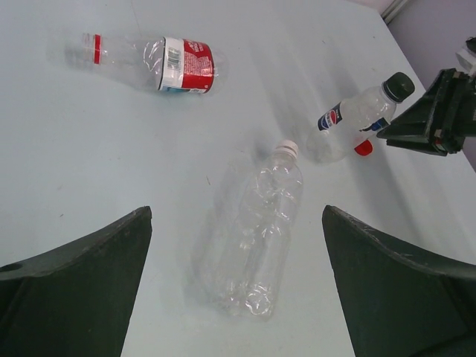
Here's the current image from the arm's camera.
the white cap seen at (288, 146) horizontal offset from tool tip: right by 6 centimetres
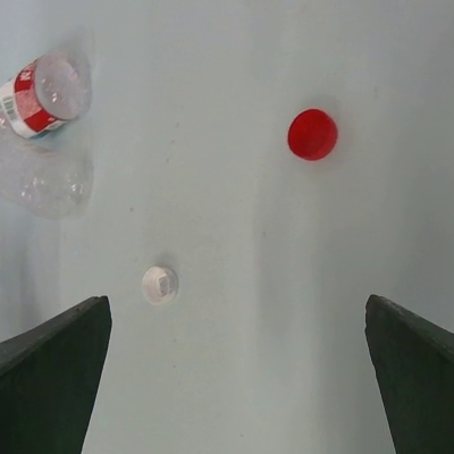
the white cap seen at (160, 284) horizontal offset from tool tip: left by 6 centimetres
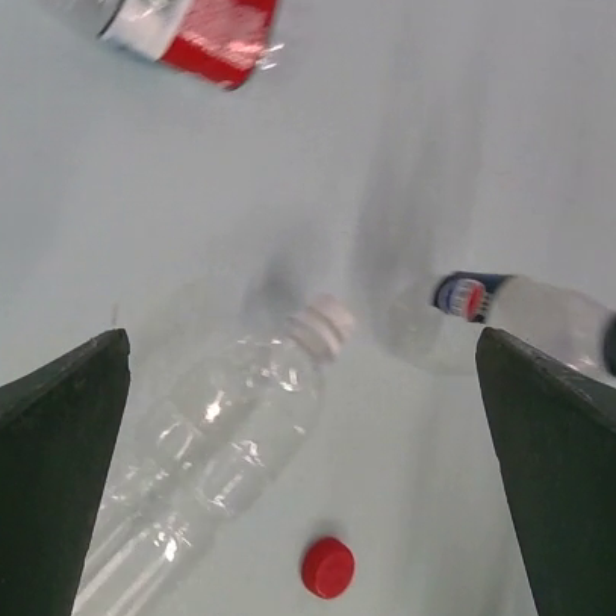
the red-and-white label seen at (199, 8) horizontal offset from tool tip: left by 5 centimetres
